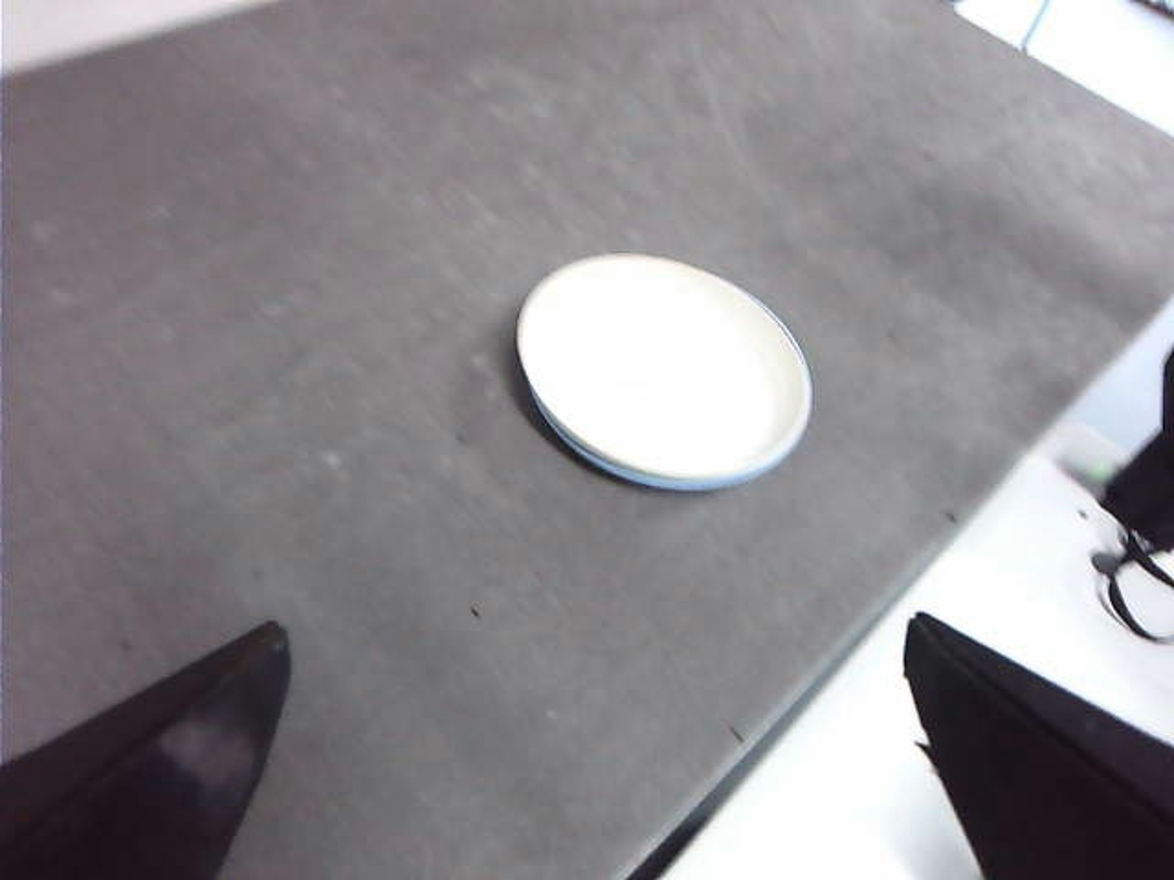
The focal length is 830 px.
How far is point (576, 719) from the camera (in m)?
0.448
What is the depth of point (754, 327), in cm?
60.9
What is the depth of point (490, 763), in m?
0.429
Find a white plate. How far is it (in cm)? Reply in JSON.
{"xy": [663, 371], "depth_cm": 58.8}
